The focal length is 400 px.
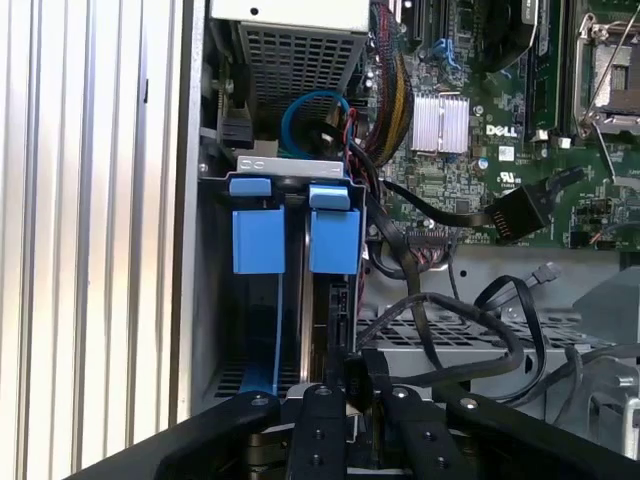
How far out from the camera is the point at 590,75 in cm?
31.8

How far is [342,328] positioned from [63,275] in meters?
0.246

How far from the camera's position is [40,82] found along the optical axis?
0.298 metres

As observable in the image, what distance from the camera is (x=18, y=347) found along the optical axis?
299 millimetres

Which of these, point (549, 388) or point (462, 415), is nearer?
point (462, 415)

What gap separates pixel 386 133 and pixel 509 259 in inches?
6.70

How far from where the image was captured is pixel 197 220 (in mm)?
152

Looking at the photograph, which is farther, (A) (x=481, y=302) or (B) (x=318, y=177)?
(A) (x=481, y=302)

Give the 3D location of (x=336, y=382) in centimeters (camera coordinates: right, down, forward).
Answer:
(0.5, 4.5, 12.9)

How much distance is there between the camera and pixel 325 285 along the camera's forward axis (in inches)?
6.72

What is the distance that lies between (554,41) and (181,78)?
279mm

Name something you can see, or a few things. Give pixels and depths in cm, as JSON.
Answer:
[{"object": "disk", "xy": [332, 299], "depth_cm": 17.1}]

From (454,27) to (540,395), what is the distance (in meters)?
0.270

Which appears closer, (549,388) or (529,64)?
(549,388)

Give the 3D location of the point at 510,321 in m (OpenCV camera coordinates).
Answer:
(0.158, 0.064, 0.327)

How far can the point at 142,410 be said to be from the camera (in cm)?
31.1

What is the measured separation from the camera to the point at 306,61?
18.1 centimetres

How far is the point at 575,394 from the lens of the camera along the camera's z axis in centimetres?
18.9
